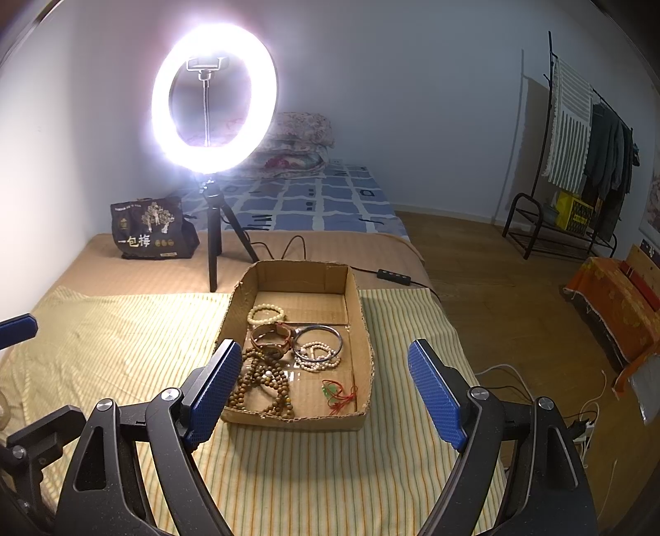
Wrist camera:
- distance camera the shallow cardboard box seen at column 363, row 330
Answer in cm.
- 30.6 cm
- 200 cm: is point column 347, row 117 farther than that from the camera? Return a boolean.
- false
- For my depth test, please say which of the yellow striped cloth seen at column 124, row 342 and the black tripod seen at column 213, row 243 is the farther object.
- the black tripod
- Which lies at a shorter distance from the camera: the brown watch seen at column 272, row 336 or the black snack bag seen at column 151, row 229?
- the brown watch
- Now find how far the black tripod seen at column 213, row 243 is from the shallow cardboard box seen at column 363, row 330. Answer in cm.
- 30.7 cm
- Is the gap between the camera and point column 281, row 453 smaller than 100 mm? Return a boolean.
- false
